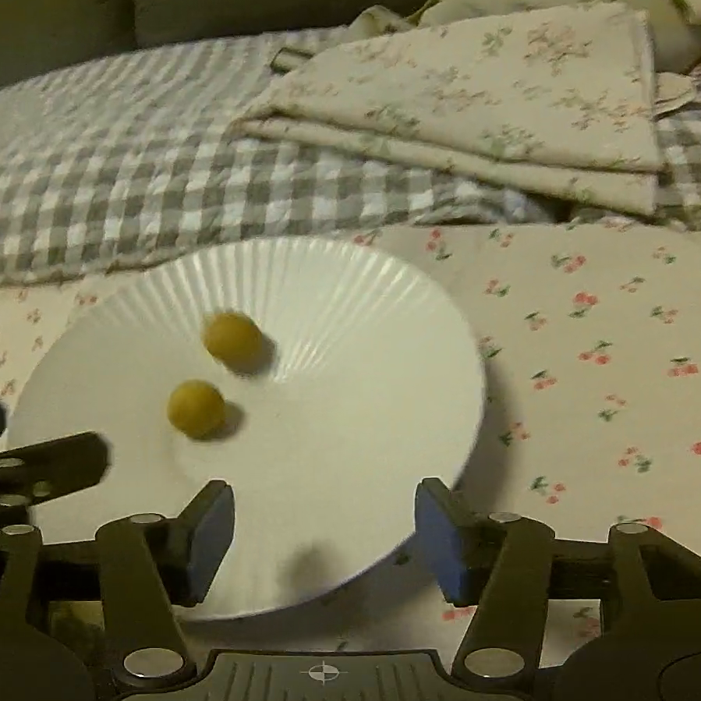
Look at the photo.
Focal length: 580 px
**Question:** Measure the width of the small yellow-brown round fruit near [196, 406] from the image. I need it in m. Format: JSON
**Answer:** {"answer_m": 0.03}

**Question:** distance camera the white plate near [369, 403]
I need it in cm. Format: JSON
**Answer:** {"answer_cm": 26}

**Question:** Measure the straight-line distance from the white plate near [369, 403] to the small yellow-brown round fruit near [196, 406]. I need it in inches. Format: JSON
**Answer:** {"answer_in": 3}

